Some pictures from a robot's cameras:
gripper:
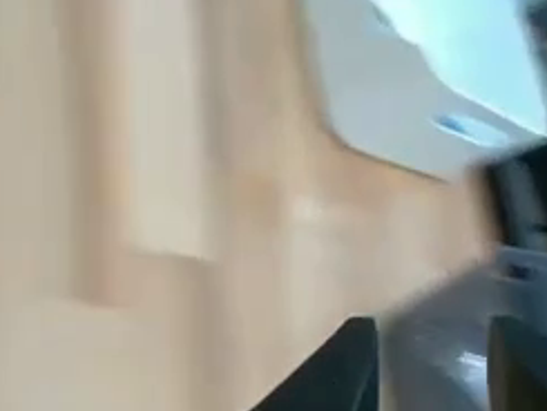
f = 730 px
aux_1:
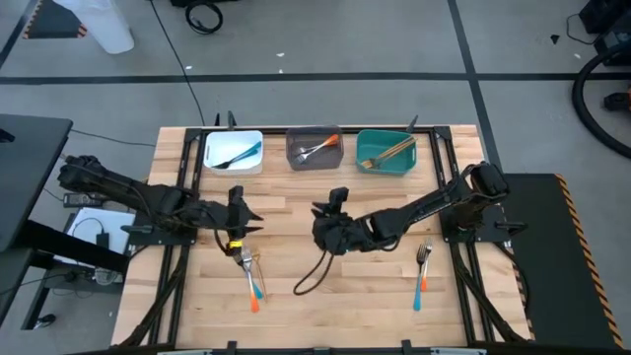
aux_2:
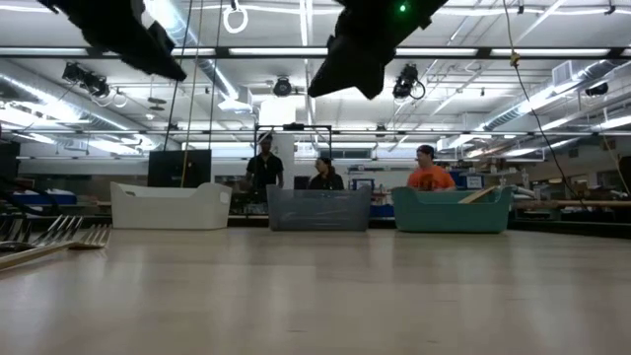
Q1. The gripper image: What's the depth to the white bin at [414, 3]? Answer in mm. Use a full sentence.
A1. The range from the camera to the white bin at [414, 3] is 535 millimetres.

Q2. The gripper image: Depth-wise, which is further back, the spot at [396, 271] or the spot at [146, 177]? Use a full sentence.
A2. Between the spot at [396, 271] and the spot at [146, 177], the greater distance from the camera belongs to the spot at [396, 271].

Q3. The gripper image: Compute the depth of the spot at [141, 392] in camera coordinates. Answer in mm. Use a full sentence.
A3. The spot at [141, 392] is at a depth of 278 millimetres.

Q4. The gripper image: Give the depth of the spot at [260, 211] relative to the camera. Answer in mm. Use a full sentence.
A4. The spot at [260, 211] has a depth from the camera of 358 millimetres.

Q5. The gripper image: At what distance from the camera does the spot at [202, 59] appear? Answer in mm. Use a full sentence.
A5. The camera depth at the spot at [202, 59] is 373 millimetres.

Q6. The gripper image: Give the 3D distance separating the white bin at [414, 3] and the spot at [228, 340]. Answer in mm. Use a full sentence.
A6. Going straight from the white bin at [414, 3] to the spot at [228, 340] covers 329 millimetres.

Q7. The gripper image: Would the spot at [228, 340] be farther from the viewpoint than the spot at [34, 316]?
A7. yes

